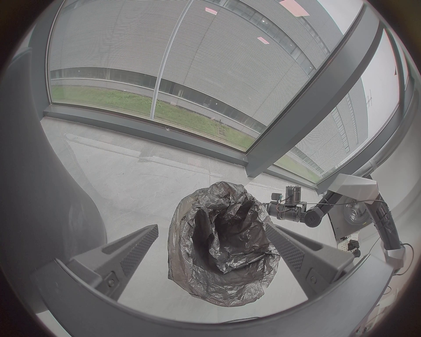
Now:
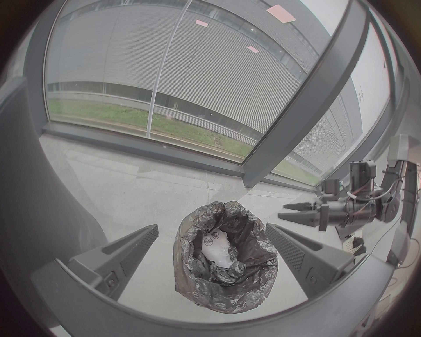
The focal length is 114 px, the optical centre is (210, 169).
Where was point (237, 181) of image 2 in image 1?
[239, 170]
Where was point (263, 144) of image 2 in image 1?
[267, 136]
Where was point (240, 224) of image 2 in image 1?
[241, 209]
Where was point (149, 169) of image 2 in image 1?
[150, 152]
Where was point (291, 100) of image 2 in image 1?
[298, 94]
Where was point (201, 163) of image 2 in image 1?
[203, 150]
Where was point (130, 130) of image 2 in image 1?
[134, 113]
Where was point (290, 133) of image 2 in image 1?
[295, 126]
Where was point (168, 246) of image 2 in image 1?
[165, 230]
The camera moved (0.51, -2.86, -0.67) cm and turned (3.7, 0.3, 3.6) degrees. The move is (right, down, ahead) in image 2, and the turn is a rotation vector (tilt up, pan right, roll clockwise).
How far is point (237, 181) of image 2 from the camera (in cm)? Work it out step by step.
In image 1: (239, 170)
Lens distortion: small
With the camera's turn undone = (239, 170) rotated by (-3.7, -0.3, -3.6) degrees = (239, 176)
Shift in y = 176 - 181 = -5 px, too small to triangulate
Estimated depth ≈ 72.3 cm
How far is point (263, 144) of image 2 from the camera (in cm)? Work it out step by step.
In image 1: (267, 136)
Lens distortion: too large to triangulate
Estimated depth ≈ 63.7 cm
